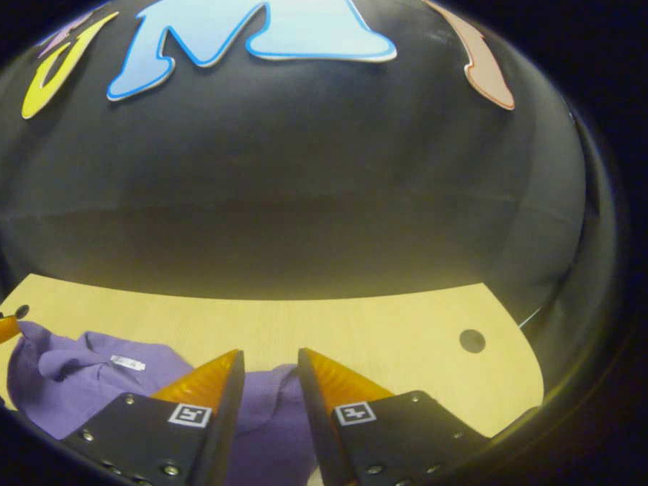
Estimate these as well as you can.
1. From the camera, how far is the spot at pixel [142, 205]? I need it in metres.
0.224
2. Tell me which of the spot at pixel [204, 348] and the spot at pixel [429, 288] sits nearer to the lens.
spot at pixel [204, 348]
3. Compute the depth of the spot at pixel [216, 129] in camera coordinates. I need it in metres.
0.195
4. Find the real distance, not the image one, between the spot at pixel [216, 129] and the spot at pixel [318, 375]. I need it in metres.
0.258
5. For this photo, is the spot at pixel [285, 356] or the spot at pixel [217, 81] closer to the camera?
spot at pixel [217, 81]
